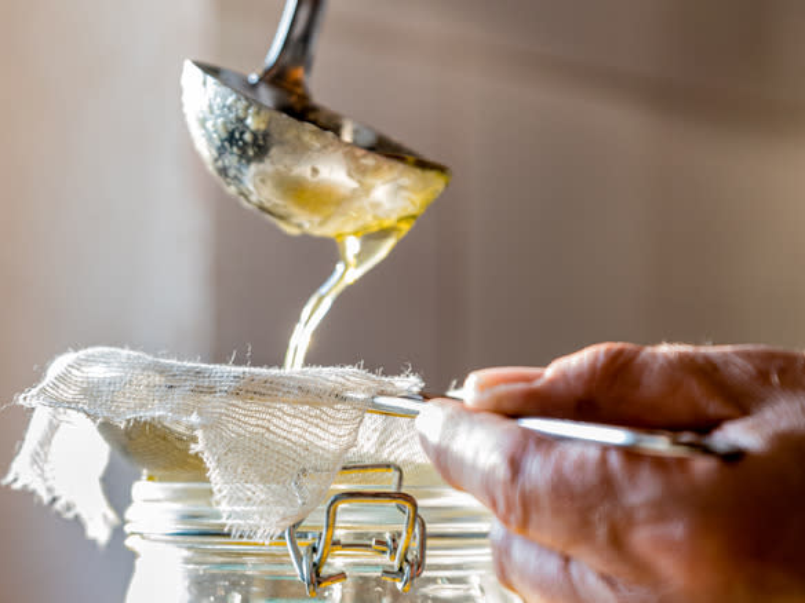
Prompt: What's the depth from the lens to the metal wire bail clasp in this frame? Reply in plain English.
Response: It's roughly 429 mm from the lens.

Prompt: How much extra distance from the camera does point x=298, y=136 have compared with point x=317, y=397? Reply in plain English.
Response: It's 75 mm deeper.

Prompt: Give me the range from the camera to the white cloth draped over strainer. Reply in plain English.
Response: 420 mm, roughly.

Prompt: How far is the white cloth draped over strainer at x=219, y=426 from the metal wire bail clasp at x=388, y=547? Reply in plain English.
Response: The distance is about 59 mm.

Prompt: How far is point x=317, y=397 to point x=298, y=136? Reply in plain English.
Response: Estimated: 110 mm.

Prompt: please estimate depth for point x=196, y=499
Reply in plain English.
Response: It's about 458 mm away.

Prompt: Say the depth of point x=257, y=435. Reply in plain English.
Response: Roughly 422 mm.

